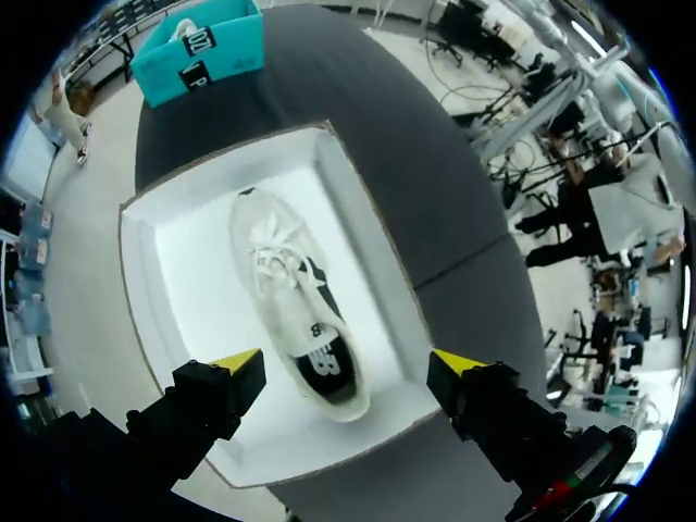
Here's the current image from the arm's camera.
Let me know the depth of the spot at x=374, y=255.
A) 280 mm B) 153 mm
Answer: A
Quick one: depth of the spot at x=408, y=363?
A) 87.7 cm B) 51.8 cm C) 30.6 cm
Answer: C
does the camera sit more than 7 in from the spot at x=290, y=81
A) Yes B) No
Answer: A
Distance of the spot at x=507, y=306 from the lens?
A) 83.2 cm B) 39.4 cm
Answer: B
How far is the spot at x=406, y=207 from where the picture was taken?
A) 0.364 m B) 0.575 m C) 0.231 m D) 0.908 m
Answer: A
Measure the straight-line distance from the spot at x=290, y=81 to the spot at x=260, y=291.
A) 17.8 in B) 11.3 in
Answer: A
